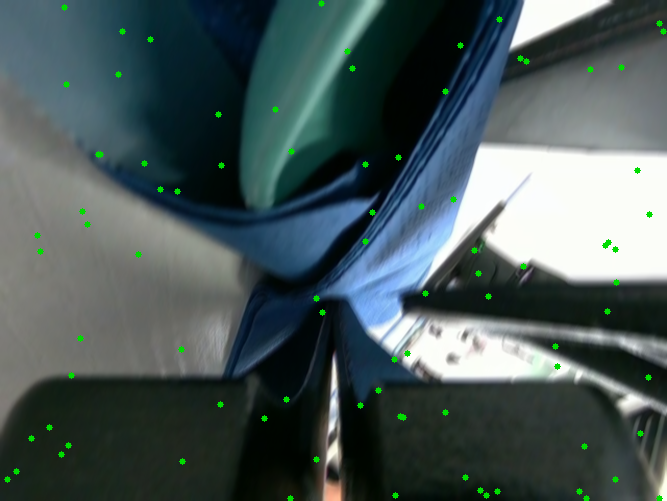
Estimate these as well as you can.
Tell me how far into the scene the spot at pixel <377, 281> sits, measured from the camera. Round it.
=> 0.16 m
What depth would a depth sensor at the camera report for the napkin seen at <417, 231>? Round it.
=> 0.14 m
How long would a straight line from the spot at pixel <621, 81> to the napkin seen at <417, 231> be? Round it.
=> 0.07 m
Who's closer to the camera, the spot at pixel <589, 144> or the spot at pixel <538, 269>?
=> the spot at pixel <589, 144>
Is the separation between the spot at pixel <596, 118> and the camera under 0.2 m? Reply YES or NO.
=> YES
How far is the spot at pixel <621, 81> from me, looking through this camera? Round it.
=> 0.08 m
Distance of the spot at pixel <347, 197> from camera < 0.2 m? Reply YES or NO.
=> YES
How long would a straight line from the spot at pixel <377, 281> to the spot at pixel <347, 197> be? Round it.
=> 0.07 m
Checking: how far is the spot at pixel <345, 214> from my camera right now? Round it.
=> 0.10 m
